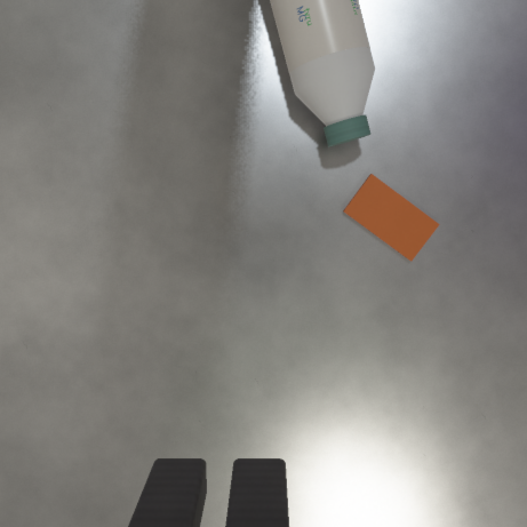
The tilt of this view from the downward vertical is 7°.
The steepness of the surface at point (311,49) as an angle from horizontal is 28°.
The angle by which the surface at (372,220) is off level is 0°.
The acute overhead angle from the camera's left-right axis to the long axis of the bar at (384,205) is 36°.
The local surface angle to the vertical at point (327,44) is 85°.
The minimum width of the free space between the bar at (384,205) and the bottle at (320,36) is 2.8 cm.
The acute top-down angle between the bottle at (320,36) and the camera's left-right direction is 74°.
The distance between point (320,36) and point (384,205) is 12.8 cm.
